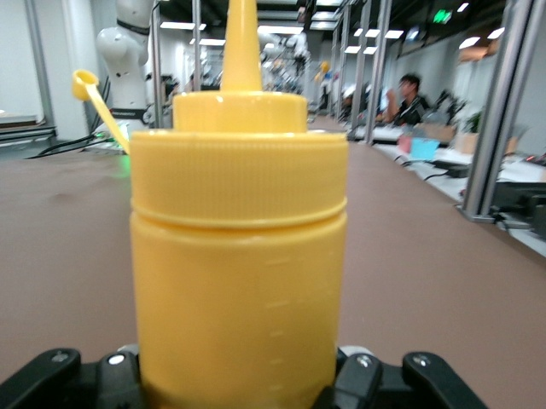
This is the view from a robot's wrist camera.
What depth does the camera see the surface at x=127, y=125 at?
=> Approximately 115.0 centimetres.
From the camera, how far is the surface at x=414, y=288?
=> Approximately 38.9 centimetres.
the camera and the surface at x=238, y=145 more than 3 centimetres apart?
=> Yes.
I wonder if the surface at x=230, y=269 is further away from the camera than the surface at x=531, y=347.
=> No.
Along the viewing direction, how far away is the surface at x=280, y=273?
=> Approximately 8.0 centimetres.
